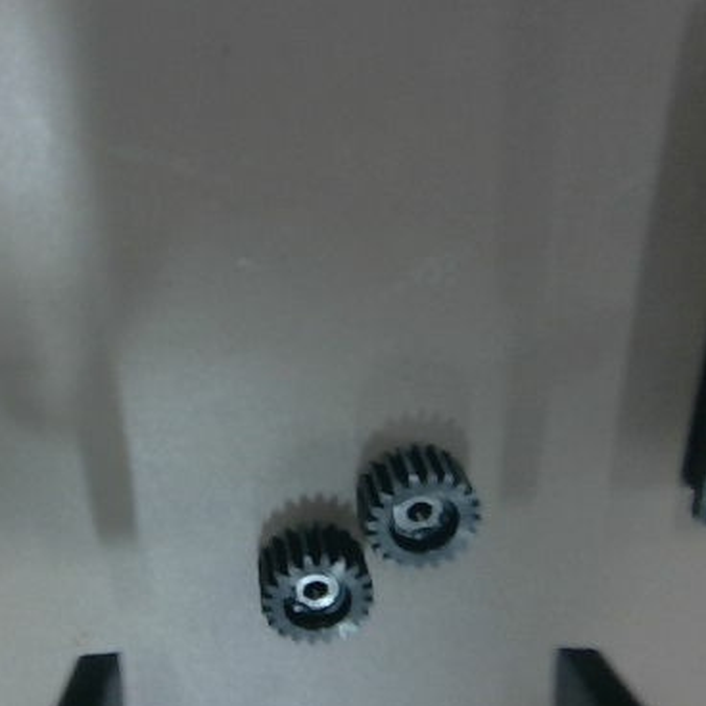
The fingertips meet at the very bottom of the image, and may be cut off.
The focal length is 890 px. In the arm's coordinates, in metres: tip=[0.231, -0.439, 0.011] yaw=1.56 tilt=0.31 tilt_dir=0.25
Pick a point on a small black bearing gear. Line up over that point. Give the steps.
Small black bearing gear: at (313, 570)
Where the gripper would land: (324, 635)
Error right in the image ≈ -0.002 m
Error up in the image ≈ 0.015 m
Image right, in the arm's axes = (cos(yaw), sin(yaw)) = (cos(1.56), sin(1.56)) = (0.011, 1.000)
Image up, in the arm's axes = (-sin(yaw), cos(yaw)) = (-1.000, 0.011)
Move = error right × image right + error up × image up = -0.002 × (0.011, 1.000) + 0.015 × (-1.000, 0.011) = (-0.015, -0.002) m
Target = tip + move = (0.231, -0.439) + (-0.015, -0.002) = (0.216, -0.441) m
Distance to move = √((-0.015)² + (-0.002)²) = 0.015 m
Lined up to begin with (within 0.02 m)? 0.015 < 0.02, so yes
